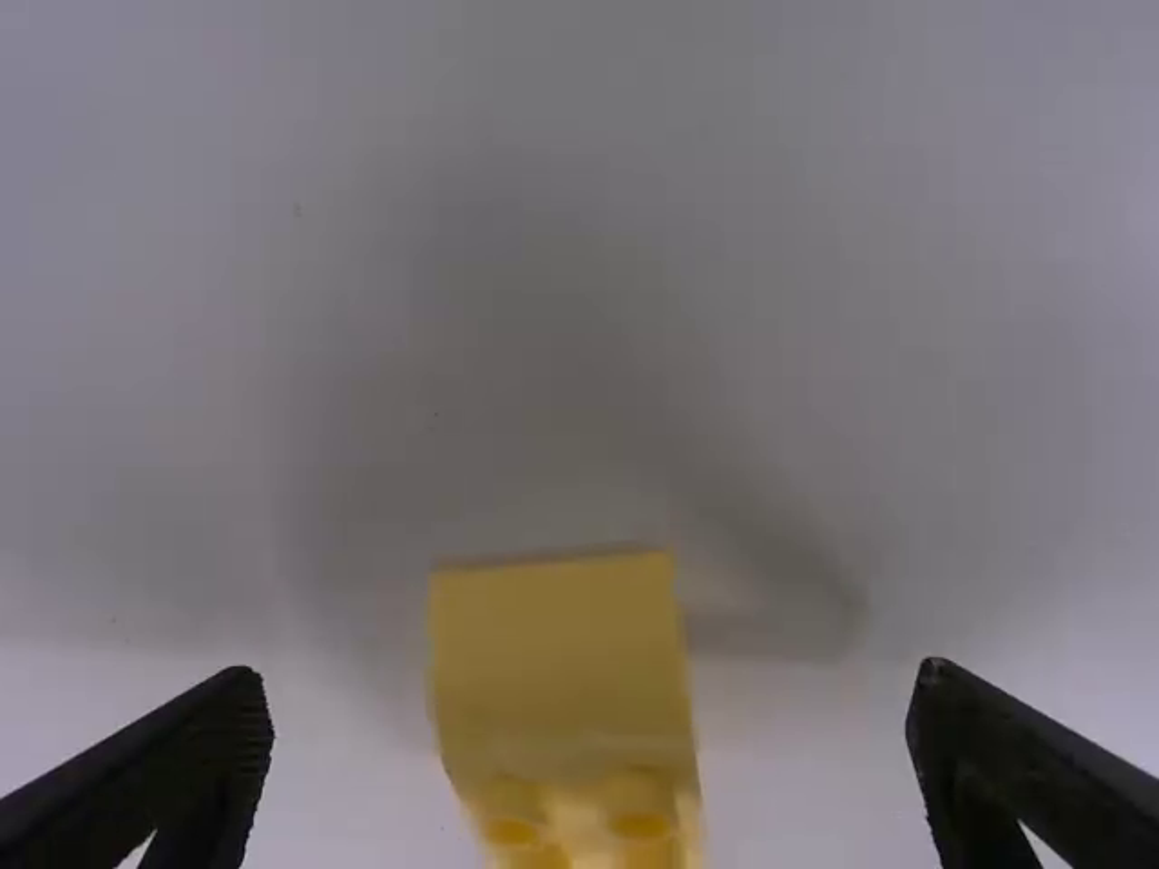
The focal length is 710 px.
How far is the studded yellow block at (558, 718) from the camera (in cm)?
8.6
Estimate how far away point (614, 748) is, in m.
0.086
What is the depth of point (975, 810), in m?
0.081
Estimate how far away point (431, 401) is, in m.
0.081
